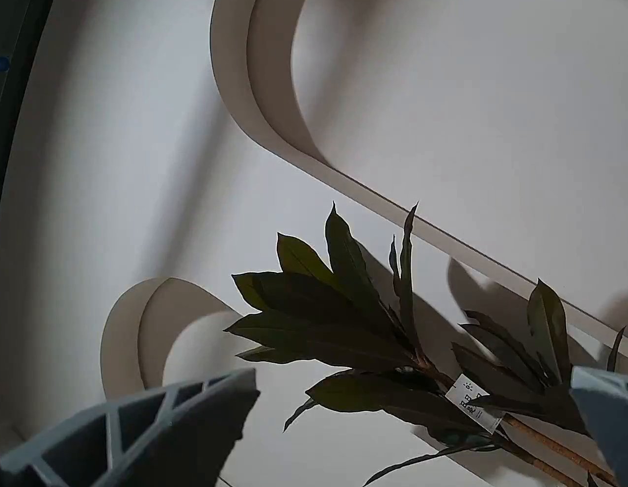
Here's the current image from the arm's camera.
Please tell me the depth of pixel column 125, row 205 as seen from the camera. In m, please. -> roughly 1.690m
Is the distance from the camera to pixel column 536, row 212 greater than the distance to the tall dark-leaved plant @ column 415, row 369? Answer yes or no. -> yes
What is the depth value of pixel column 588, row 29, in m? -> roughly 1.087m
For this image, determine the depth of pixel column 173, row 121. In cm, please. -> roughly 154.8cm
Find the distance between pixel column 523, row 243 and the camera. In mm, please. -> roughly 1242mm
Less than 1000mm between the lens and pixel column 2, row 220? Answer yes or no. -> no
